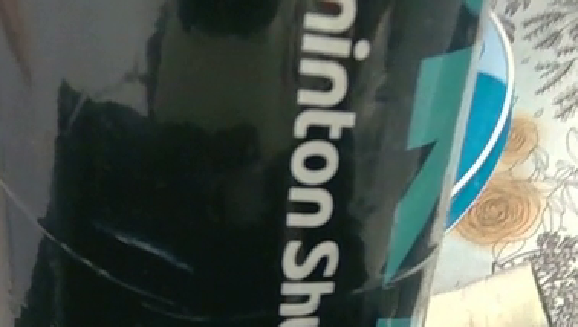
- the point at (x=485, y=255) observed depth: 30cm
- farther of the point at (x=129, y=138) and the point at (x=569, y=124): the point at (x=569, y=124)
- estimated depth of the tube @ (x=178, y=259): 7cm
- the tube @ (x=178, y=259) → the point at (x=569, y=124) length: 31cm
